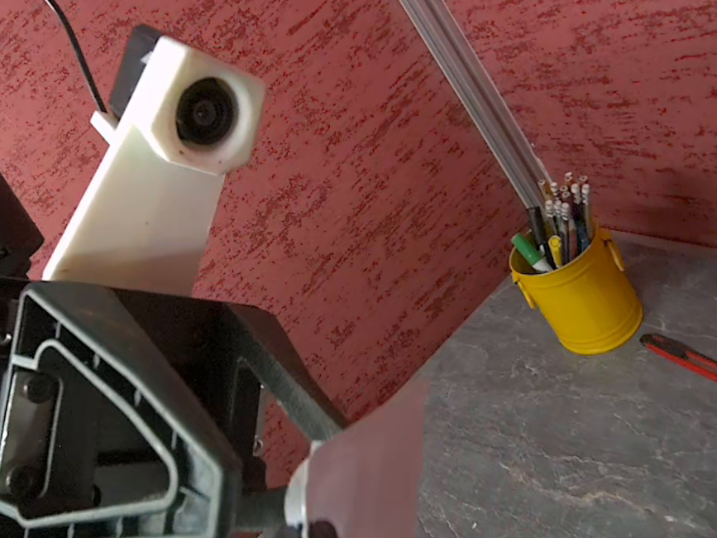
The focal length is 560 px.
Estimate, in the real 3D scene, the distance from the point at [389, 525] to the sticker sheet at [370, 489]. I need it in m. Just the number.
0.011
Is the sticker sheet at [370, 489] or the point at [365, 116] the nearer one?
sticker sheet at [370, 489]
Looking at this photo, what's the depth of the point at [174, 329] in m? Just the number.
0.170
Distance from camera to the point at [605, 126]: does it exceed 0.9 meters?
nope
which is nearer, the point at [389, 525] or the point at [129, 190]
point at [389, 525]
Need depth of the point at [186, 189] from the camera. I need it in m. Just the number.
0.179
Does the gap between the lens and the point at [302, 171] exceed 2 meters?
nope
